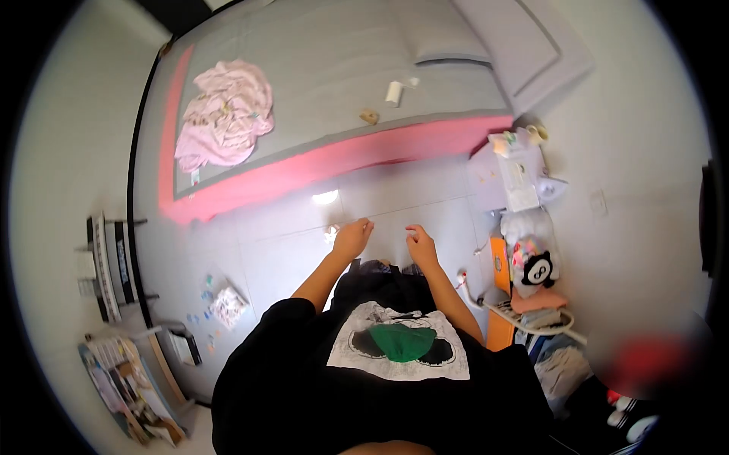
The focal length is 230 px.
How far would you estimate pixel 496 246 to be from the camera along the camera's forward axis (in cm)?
128.4

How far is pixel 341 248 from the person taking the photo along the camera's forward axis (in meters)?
0.492

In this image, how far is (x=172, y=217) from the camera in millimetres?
1491

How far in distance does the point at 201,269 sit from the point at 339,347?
175.4cm

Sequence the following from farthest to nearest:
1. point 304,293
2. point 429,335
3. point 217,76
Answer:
point 217,76 → point 304,293 → point 429,335

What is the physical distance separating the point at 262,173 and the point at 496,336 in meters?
1.618

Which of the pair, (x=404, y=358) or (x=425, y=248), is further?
(x=425, y=248)

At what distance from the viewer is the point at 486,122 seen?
103.3 centimetres

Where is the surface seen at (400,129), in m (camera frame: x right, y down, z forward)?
(0.177, -0.439, 1.067)

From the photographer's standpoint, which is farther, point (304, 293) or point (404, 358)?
point (304, 293)

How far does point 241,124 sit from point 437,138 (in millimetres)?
1033

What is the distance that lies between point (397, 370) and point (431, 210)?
1300 millimetres

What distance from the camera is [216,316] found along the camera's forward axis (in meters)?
1.381

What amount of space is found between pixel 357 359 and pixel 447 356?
0.348 ft

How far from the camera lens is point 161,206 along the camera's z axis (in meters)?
1.535

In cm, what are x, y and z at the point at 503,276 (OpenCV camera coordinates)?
(84.4, 34.7, 119.2)

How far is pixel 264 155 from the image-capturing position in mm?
1018

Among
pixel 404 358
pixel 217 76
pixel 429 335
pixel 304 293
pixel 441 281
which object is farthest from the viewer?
pixel 217 76

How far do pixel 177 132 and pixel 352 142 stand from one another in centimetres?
116.7

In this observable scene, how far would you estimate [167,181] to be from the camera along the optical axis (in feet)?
4.561

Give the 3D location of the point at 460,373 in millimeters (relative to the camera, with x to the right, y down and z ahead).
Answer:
(109, 175, 204)

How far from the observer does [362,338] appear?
26.2 centimetres

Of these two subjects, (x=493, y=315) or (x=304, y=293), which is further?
(x=493, y=315)
